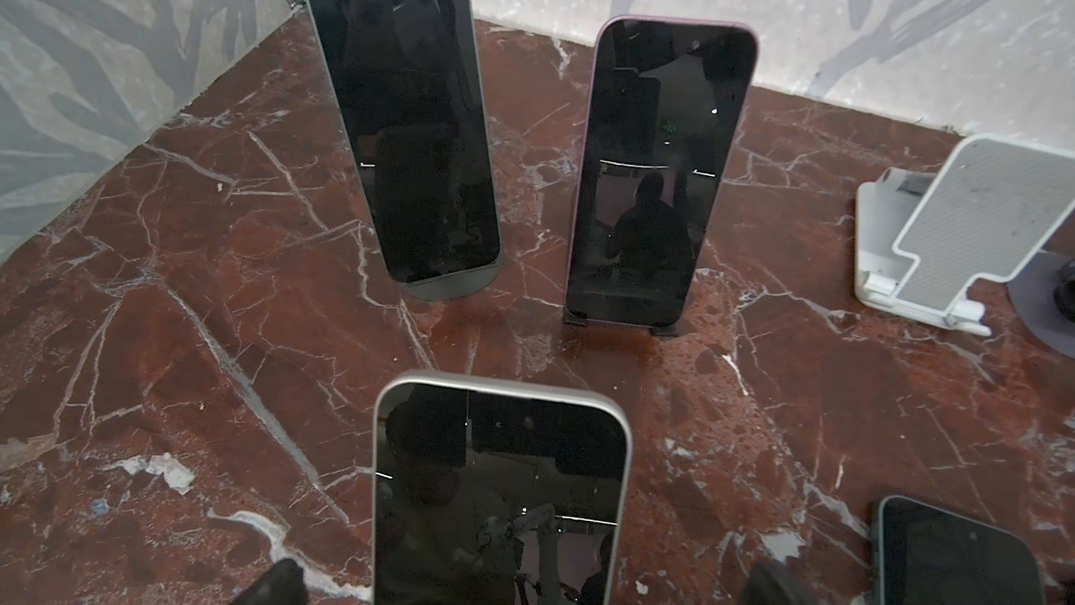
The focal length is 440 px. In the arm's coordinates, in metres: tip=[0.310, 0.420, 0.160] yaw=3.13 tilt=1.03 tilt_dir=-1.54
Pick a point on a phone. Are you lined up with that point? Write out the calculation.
Phone: pixel (673, 69)
Going straight down, the gripper lands at: (523, 593)
Offset right in the picture ≈ 0.072 m
Offset up in the picture ≈ 0.190 m
Picture right, in the arm's axes = (cos(yaw), sin(yaw)) = (cos(3.13), sin(3.13)) = (-1.000, 0.012)
Picture up, in the arm's axes = (-sin(yaw), cos(yaw)) = (-0.012, -1.000)
Move = offset right · picture right + offset up · picture up = 0.072 · (-1.000, 0.012) + 0.190 · (-0.012, -1.000) = (-0.074, -0.189) m
Goal = tip + move = (0.310, 0.420) + (-0.074, -0.189) = (0.236, 0.231) m
Distance to move = √((-0.074)² + (-0.189)²) = 0.203 m
Lined up (within 0.02 m)? 0.203 ≥ 0.02, so no
